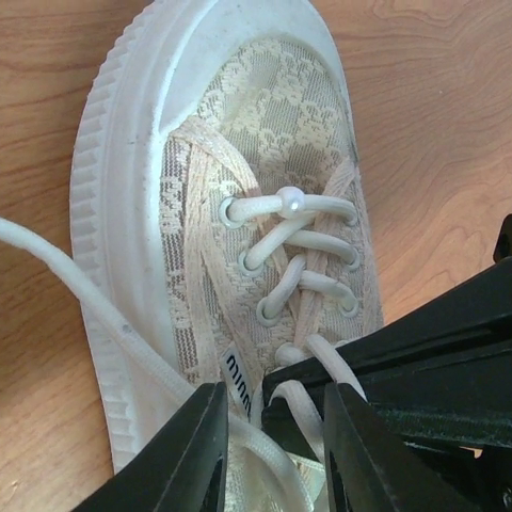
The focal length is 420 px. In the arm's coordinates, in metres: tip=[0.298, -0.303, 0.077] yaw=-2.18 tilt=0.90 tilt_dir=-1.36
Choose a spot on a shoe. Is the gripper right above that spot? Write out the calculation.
Shoe: at (222, 251)
Spot straight below the gripper: (235, 399)
Offset right in the image ≈ -0.004 m
Offset up in the image ≈ 0.040 m
Image right, in the arm's axes = (cos(yaw), sin(yaw)) = (cos(-2.18), sin(-2.18)) = (-0.572, -0.820)
Image up, in the arm's axes = (-sin(yaw), cos(yaw)) = (0.820, -0.572)
Move = offset right × image right + offset up × image up = -0.004 × (-0.572, -0.820) + 0.040 × (0.820, -0.572) = (0.035, -0.020) m
Goal = tip + move = (0.298, -0.303) + (0.035, -0.020) = (0.333, -0.323) m
Length of the move = √(0.035² + (-0.020)²) = 0.040 m
Lined up (within 0.02 m)? 0.040 ≥ 0.02, so no
